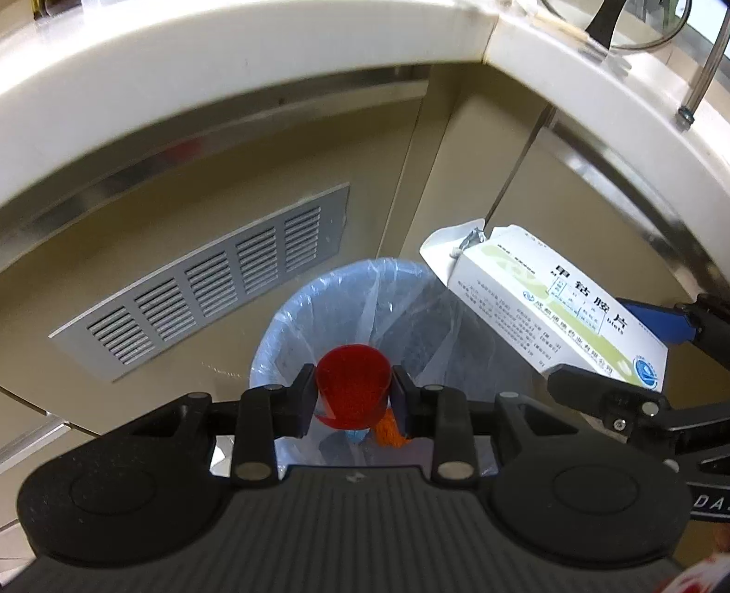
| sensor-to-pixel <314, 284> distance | 30 cm |
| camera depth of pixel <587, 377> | 11 cm |
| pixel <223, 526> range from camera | 4 cm |
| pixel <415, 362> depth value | 39 cm |
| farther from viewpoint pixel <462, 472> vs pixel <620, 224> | Pixel <620, 224> |
